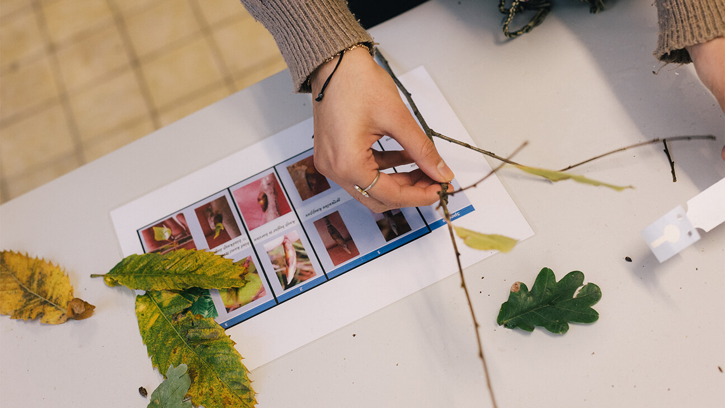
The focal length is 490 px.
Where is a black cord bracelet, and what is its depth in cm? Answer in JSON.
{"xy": [329, 77], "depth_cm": 36.9}
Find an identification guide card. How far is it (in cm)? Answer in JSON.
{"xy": [314, 232], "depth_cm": 42.5}
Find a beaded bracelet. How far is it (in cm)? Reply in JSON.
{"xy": [336, 66], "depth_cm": 37.0}
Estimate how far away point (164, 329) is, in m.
0.41
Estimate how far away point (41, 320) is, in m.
0.43
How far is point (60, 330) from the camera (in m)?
0.43
